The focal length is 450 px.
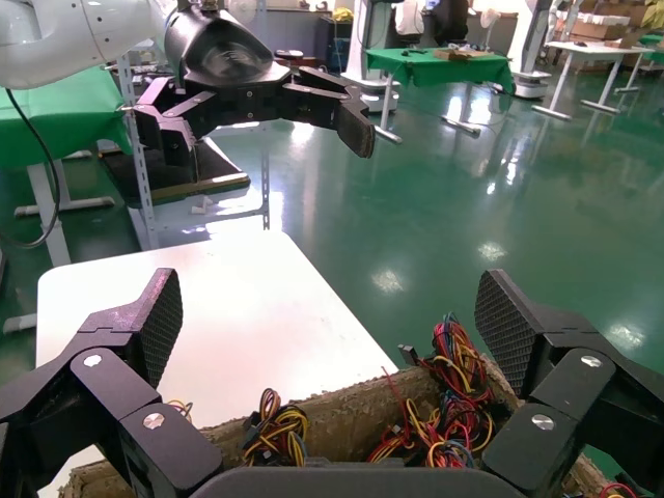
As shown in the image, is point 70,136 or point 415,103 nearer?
point 70,136

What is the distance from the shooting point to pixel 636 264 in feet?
7.732

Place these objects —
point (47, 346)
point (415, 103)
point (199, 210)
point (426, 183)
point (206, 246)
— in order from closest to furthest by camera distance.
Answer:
1. point (47, 346)
2. point (206, 246)
3. point (199, 210)
4. point (426, 183)
5. point (415, 103)

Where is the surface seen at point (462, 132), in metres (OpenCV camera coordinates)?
(1.084, -0.981, 3.898)

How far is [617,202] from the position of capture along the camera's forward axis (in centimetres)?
295.7

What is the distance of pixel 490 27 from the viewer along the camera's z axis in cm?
603.6

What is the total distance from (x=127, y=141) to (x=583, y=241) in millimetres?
2310

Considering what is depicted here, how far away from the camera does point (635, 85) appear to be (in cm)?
581.8

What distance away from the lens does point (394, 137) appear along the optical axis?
3634mm

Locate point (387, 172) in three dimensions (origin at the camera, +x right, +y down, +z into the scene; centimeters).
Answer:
(36.4, -51.0, 307.3)

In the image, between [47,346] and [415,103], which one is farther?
[415,103]

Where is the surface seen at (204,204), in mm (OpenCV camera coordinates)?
(-489, -169, 1706)

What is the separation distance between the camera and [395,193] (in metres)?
2.808

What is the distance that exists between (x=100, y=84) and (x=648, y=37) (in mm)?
6454

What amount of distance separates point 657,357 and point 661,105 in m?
4.454

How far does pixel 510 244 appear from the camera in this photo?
95.00 inches

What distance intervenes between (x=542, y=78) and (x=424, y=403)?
214.77 inches

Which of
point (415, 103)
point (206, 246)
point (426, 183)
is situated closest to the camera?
point (206, 246)

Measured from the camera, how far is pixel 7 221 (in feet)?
6.764

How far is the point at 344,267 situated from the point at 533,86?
13.424ft

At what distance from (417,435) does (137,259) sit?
779 mm

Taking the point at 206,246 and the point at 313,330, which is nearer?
the point at 313,330

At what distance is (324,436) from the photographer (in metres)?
0.417
